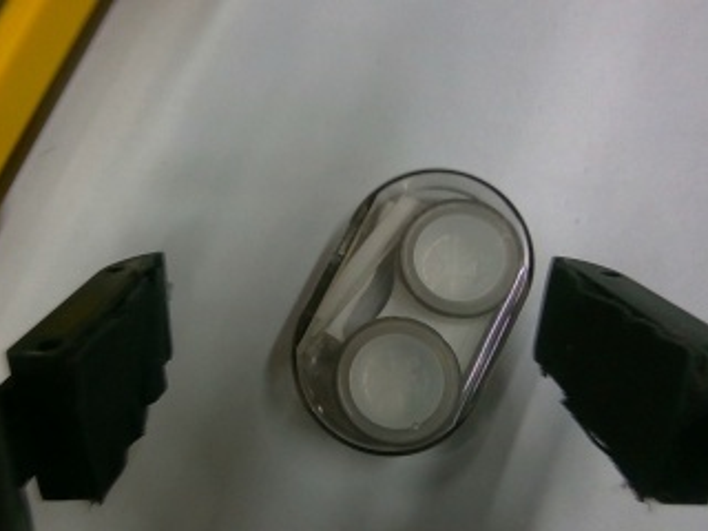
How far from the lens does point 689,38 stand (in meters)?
0.131

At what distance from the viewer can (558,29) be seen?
135 millimetres

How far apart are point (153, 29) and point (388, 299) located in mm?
114

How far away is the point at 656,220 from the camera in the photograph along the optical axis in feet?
0.400

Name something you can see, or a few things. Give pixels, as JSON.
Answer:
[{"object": "clear case", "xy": [414, 310]}]

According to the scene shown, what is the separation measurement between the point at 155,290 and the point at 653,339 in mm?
81

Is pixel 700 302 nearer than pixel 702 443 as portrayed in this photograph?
No

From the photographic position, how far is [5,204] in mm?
135

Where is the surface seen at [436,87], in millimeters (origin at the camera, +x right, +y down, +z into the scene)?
(22, -49, 133)

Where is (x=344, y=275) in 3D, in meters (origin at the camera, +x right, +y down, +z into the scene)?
(-0.002, 0.002, 0.107)

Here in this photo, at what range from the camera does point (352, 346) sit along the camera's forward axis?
0.337 ft

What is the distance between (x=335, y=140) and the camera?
13.2cm

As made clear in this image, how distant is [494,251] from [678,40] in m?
0.080

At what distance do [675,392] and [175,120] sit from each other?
132 mm

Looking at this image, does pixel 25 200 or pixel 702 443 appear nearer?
pixel 702 443

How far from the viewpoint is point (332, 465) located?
11.4cm

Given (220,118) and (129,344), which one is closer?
(129,344)

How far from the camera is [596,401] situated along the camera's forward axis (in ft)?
0.270
